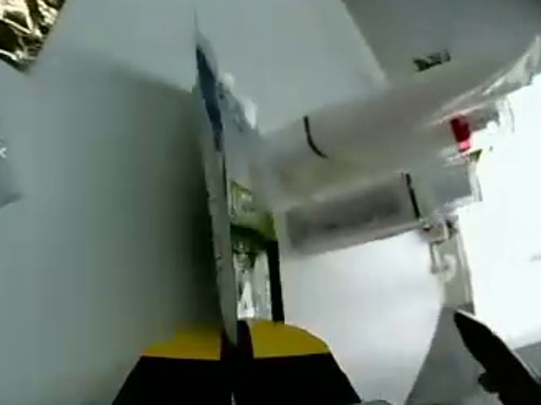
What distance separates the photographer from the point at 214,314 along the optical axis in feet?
0.476

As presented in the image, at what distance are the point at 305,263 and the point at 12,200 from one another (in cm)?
18.8

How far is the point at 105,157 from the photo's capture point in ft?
0.372

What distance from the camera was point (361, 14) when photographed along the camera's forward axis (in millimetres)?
2455

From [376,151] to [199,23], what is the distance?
0.137m

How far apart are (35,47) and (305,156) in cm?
16.5

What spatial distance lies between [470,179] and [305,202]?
10.7 cm

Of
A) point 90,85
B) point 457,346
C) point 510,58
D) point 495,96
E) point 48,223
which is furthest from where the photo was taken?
point 457,346

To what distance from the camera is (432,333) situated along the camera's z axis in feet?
2.842

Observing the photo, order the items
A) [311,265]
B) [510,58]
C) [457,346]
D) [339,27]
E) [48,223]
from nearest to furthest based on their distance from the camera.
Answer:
[48,223] < [510,58] < [311,265] < [339,27] < [457,346]

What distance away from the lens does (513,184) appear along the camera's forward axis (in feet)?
6.242

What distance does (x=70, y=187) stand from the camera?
9.9cm

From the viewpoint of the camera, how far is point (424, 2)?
221.2 centimetres

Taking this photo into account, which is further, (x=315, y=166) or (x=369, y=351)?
(x=369, y=351)

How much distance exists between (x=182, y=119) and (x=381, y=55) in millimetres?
2622

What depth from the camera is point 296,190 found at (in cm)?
23.9

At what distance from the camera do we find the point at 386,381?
0.363 meters

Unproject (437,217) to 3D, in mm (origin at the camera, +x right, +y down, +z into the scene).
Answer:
(99, 10, 191)

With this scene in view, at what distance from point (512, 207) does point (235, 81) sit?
7.673 ft

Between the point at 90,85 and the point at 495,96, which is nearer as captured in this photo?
the point at 90,85

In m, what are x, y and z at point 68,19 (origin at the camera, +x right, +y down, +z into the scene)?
(-0.078, -0.072, 0.107)

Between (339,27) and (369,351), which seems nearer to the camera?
(369,351)

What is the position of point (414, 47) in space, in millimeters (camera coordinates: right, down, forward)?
(1105, -1113, 2265)
